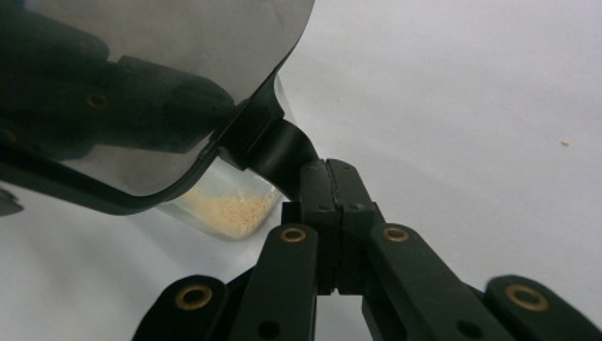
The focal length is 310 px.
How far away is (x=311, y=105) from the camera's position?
0.19 meters

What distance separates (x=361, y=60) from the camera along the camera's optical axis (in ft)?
0.64

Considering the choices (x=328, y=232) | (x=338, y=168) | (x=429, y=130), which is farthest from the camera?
(x=429, y=130)

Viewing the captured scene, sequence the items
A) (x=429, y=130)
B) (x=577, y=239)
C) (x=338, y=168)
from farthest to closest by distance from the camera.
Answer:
(x=429, y=130) > (x=577, y=239) > (x=338, y=168)

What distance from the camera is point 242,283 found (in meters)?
0.06

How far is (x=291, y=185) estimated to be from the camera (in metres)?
0.10

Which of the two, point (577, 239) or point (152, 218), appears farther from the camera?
point (152, 218)

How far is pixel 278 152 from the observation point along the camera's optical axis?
0.303 feet

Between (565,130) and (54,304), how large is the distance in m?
0.28

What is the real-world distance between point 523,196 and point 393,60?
0.10 meters

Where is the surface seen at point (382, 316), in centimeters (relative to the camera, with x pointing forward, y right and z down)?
(6.5, 1.7, 3.1)

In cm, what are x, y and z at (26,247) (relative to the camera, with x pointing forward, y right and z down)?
(19.5, -17.5, 5.0)

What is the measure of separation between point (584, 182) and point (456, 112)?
0.06 m

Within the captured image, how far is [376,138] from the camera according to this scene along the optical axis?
0.17 m

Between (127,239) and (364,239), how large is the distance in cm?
15.7

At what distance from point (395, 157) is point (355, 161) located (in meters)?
0.02

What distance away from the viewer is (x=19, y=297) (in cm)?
18.0

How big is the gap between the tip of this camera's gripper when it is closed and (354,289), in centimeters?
4.1

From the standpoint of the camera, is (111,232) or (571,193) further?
(111,232)

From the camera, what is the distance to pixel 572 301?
117 millimetres

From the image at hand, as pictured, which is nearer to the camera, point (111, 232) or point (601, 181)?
point (601, 181)

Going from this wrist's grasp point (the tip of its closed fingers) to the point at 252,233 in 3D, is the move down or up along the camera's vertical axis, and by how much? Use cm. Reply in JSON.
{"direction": "down", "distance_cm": 2.6}

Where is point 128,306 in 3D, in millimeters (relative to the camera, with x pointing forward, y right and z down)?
(160, -90, 71)

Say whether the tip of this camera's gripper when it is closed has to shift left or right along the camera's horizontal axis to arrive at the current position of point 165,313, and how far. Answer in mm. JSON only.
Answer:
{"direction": "left", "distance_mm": 31}

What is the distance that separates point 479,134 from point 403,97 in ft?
0.14

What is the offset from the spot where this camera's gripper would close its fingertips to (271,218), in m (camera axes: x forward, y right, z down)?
(0.049, -0.024, 0.018)

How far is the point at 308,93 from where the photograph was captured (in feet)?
0.63
